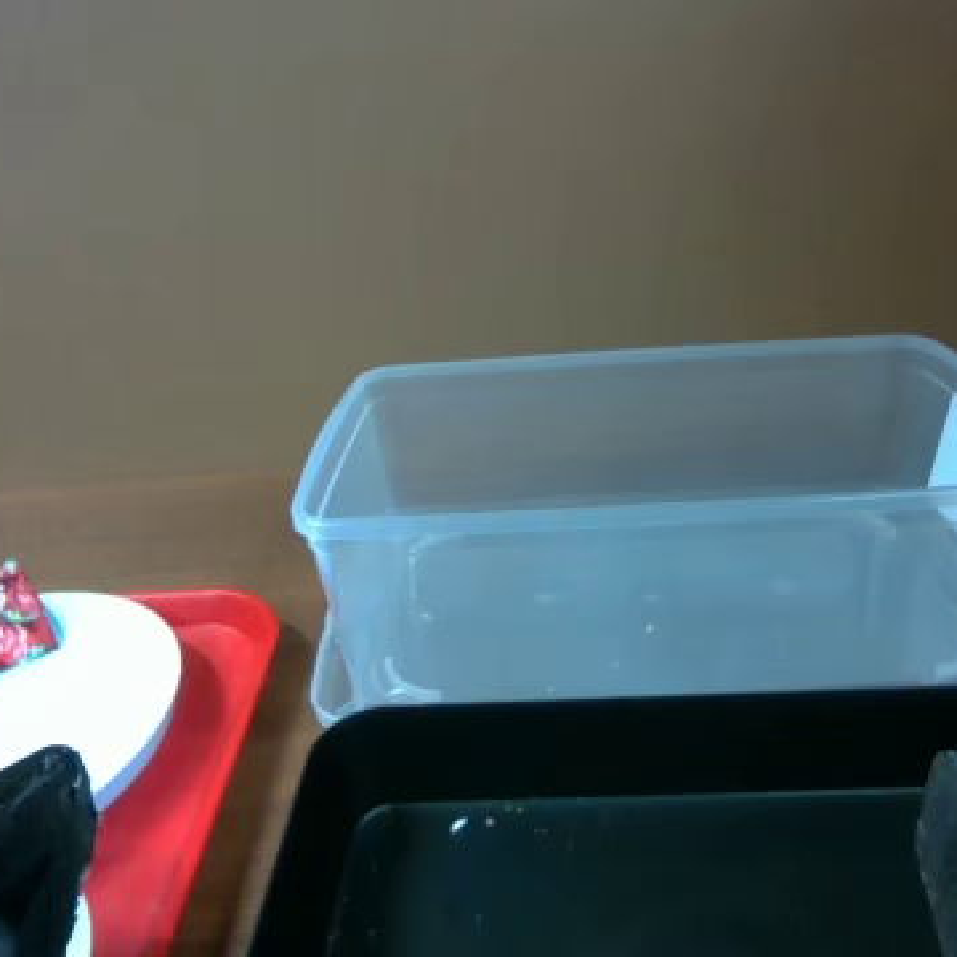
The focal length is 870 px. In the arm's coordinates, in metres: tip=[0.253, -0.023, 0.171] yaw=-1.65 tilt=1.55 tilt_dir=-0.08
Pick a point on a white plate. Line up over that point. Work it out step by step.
White plate: pixel (83, 700)
Going straight down, the gripper lands: below the image
Offset right in the image ≈ -0.206 m
Offset up in the image ≈ 0.235 m
Image right, in the arm's axes = (cos(yaw), sin(yaw)) = (cos(-1.65), sin(-1.65)) = (-0.079, -0.997)
Image up, in the arm's axes = (-sin(yaw), cos(yaw)) = (0.997, -0.079)
Move = offset right × image right + offset up × image up = -0.206 × (-0.079, -0.997) + 0.235 × (0.997, -0.079) = (0.251, 0.187) m
Goal = tip + move = (0.253, -0.023) + (0.251, 0.187) = (0.504, 0.164) m
Distance to move = √(0.251² + 0.187²) = 0.313 m
Lined up before the move (within 0.02 m)? 0.313 ≥ 0.02, so no
